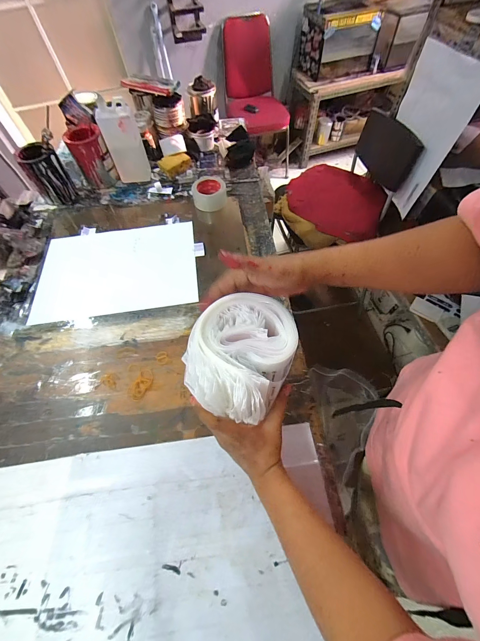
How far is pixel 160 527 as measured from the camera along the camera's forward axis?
1.462 ft

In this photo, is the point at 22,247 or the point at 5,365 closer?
the point at 5,365

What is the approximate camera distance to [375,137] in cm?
108.0

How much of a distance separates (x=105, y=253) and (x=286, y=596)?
855 millimetres

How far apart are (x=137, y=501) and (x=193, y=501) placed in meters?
0.096

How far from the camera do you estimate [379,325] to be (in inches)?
58.99

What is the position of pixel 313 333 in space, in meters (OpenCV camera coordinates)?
(0.413, 0.071, 1.530)

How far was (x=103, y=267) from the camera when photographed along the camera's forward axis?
781 millimetres

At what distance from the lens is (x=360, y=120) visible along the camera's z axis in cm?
223.9

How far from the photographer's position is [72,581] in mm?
419

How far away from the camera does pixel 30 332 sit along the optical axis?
26.22 inches

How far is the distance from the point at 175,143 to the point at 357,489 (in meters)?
1.123

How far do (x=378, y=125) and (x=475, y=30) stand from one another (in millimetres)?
370

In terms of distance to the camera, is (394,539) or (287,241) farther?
(287,241)

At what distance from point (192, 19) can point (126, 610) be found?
2670 mm

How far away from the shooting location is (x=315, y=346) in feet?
4.994

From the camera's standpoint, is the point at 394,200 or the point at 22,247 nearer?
the point at 22,247

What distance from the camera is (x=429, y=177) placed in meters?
0.892

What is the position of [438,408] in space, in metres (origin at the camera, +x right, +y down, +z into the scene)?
(0.217, 0.095, 0.298)

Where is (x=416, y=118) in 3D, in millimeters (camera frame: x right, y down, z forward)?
(548, -628, 847)

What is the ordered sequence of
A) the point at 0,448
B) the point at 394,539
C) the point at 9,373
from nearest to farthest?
the point at 394,539 < the point at 0,448 < the point at 9,373

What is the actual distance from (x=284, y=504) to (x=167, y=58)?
259.9 centimetres

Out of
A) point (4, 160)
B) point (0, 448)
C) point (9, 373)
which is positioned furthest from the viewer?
point (4, 160)
